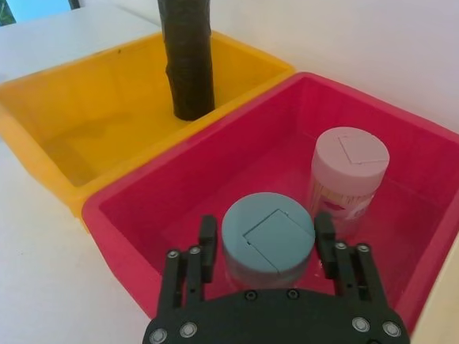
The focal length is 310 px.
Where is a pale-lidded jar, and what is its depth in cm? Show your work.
Location: (349, 170)
Endpoints: (312, 160), (375, 195)
Span in pixels = √((375 − 312)² + (195 − 160)²) = 72 px
Physical span ≈ 4.9 cm
Distance = focal length × physical span ÷ span in pixels = 310 × 4.9 ÷ 72 = 21.1 cm
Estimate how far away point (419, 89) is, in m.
0.32
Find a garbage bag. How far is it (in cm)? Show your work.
Location: (185, 35)
Endpoints: (164, 43), (210, 41)
Span in pixels = √((210 − 164)² + (43 − 41)²) = 46 px
Physical span ≈ 4.5 cm
Distance = focal length × physical span ÷ span in pixels = 310 × 4.5 ÷ 46 = 30.3 cm
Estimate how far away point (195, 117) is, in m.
0.36
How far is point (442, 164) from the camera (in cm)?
25.8
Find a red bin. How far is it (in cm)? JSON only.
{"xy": [149, 194], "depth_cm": 22.2}
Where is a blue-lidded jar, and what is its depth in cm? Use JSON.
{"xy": [267, 237], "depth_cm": 16.0}
